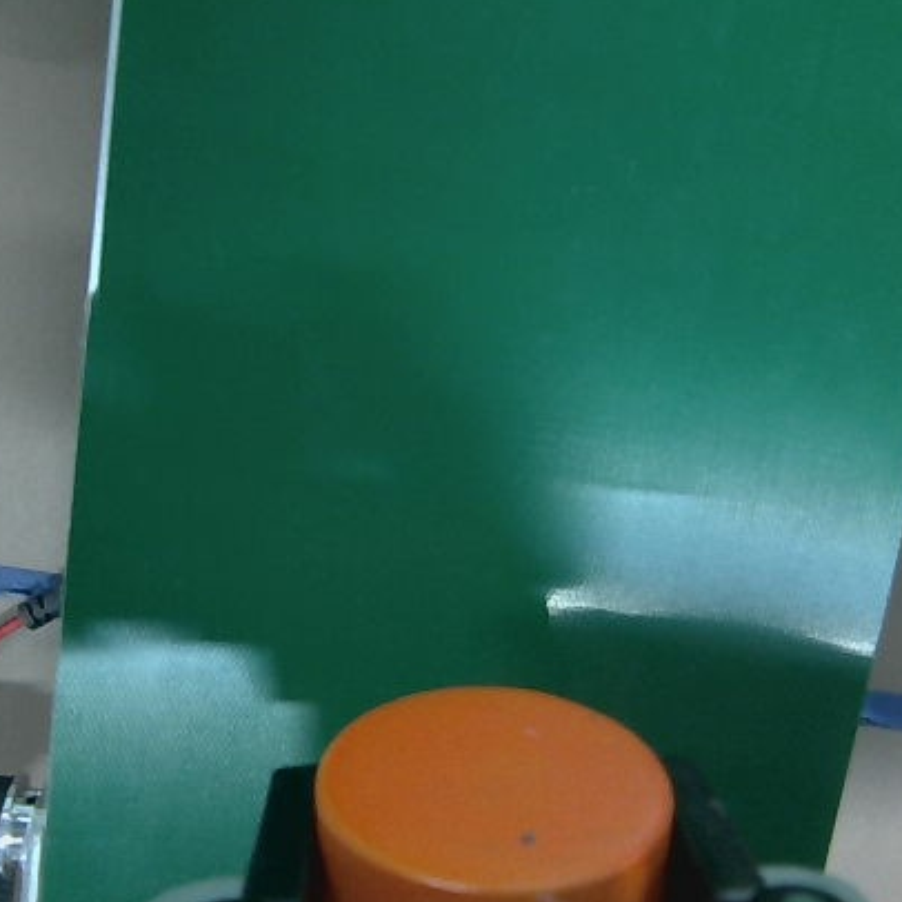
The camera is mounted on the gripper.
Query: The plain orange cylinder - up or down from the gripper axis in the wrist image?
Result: up
